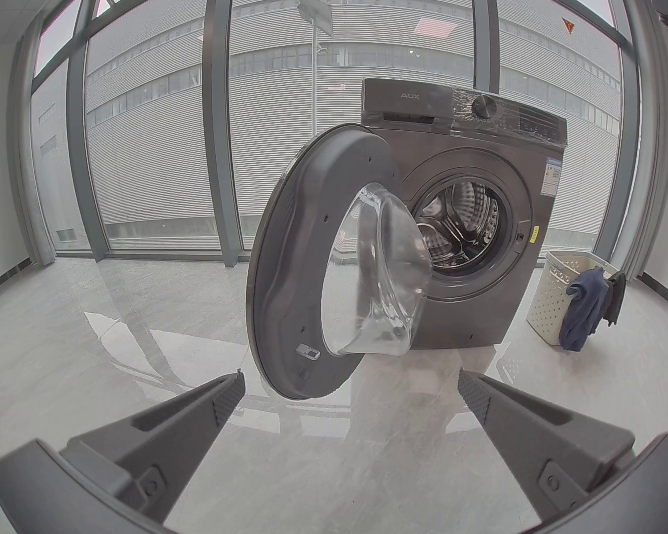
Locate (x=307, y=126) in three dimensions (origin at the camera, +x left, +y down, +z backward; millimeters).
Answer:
(150, -765, -1120)

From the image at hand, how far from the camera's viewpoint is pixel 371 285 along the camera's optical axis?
10.67 inches

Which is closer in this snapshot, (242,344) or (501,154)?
(501,154)

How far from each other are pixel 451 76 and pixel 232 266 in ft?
5.59

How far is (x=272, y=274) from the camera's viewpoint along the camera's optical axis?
0.702 ft

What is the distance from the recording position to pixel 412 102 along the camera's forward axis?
1.396 feet

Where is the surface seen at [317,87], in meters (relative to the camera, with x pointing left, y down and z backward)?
(0.096, -0.947, -1.016)

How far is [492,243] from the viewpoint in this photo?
620 millimetres

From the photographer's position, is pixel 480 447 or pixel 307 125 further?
pixel 307 125

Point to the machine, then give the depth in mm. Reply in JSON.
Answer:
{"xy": [461, 231], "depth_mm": 793}

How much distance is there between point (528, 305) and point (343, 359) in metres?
1.18

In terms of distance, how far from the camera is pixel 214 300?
1.08m

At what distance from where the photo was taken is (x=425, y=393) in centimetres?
63.0

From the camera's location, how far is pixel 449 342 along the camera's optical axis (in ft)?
2.47

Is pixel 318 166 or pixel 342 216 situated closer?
pixel 318 166

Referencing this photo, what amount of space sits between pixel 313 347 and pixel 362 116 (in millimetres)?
492

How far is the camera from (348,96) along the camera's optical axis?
1026 mm

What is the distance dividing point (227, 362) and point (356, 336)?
0.67 meters
